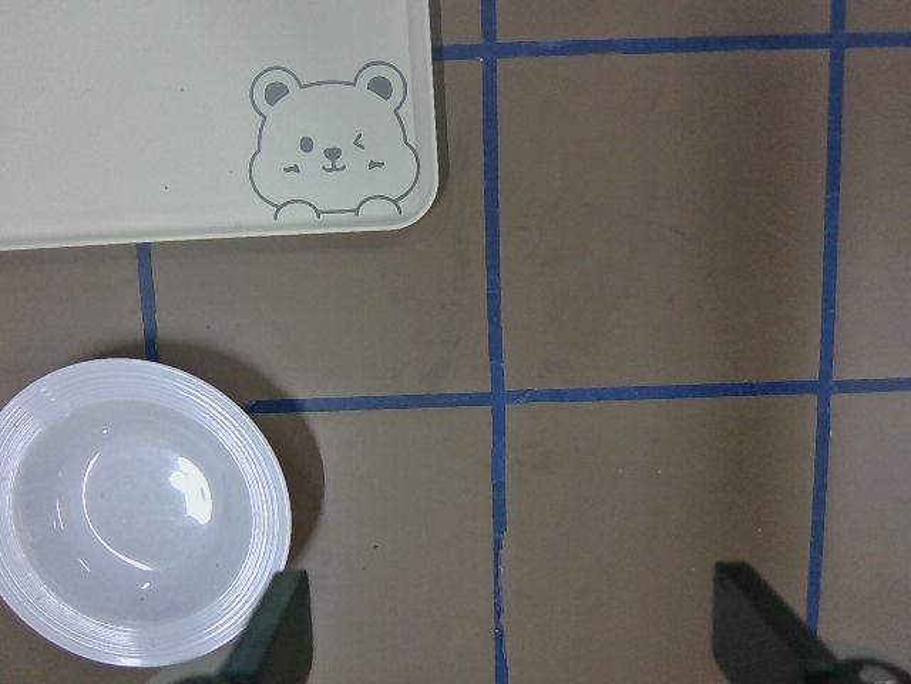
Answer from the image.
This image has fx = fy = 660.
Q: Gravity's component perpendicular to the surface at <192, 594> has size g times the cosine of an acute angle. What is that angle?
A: 21°.
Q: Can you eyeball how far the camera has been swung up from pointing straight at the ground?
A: 8°.
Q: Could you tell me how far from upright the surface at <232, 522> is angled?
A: 65°.
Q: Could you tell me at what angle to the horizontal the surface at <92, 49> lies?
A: 0°.
